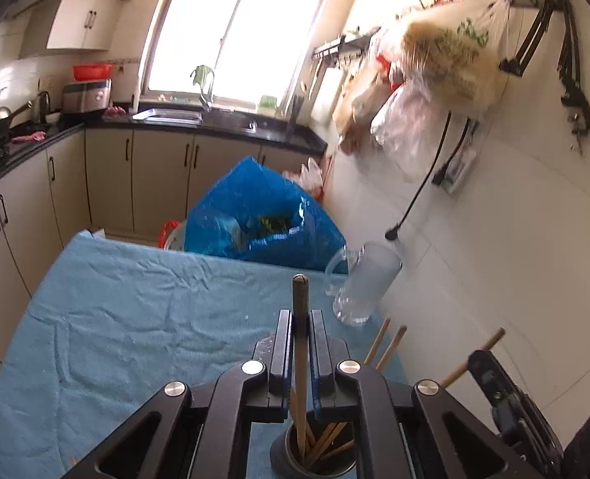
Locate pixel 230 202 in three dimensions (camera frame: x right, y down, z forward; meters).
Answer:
(-0.184, -0.107, 0.702)

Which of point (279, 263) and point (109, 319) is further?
point (279, 263)

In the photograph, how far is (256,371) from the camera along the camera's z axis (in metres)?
0.076

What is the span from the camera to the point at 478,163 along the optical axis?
0.415 m

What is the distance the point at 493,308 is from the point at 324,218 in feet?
1.741

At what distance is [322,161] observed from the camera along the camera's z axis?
1.346 m

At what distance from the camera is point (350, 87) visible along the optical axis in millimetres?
944

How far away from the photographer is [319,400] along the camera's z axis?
6.8cm

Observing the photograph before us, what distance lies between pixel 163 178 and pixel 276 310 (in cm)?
119.9

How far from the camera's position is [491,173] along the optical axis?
38.2 centimetres

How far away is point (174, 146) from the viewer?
3.894 ft

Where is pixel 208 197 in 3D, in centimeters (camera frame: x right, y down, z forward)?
(-23.5, -11.5, 65.5)

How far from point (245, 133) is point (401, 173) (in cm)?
95.8

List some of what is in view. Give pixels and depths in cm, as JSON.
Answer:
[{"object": "holder", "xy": [313, 458], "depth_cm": 20.5}]

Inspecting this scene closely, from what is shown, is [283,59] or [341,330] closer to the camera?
[341,330]

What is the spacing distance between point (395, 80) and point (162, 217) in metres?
1.423

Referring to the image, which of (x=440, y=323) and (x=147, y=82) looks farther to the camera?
(x=147, y=82)

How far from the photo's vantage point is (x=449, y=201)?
0.494m
